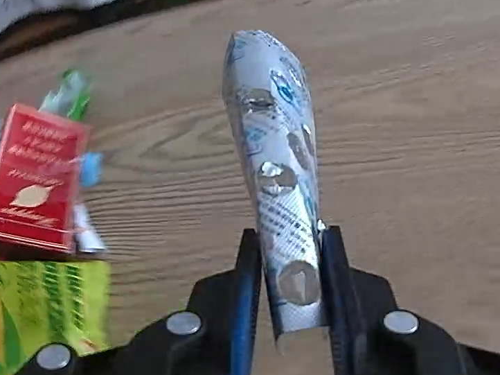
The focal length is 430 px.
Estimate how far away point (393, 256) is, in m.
0.207
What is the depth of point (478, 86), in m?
0.288
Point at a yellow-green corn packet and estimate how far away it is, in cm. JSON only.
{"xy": [10, 310], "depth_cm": 15.6}
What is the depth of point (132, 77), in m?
0.350
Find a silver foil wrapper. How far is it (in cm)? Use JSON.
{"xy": [268, 100], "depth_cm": 12.5}
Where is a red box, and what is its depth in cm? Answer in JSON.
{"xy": [33, 181], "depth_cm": 20.8}
